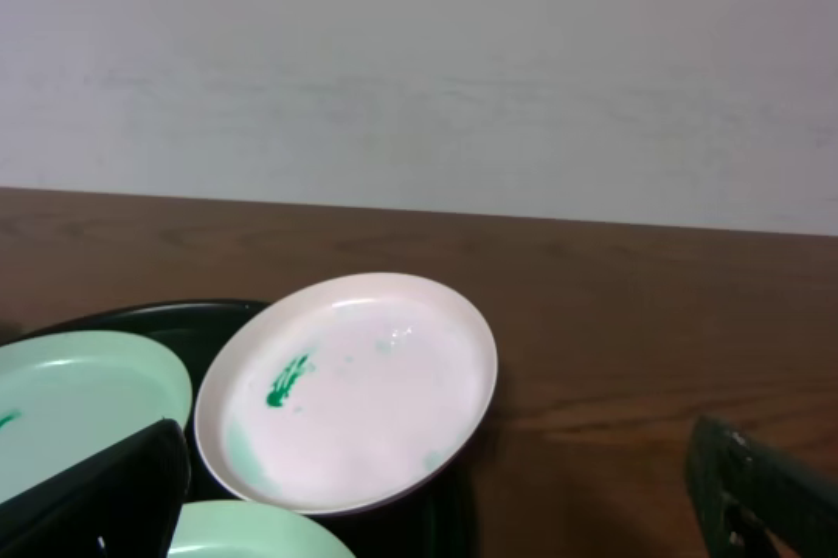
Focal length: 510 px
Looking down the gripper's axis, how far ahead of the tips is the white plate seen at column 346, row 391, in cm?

18.4

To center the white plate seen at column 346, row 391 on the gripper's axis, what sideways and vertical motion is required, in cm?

left 5.1 and down 12.4

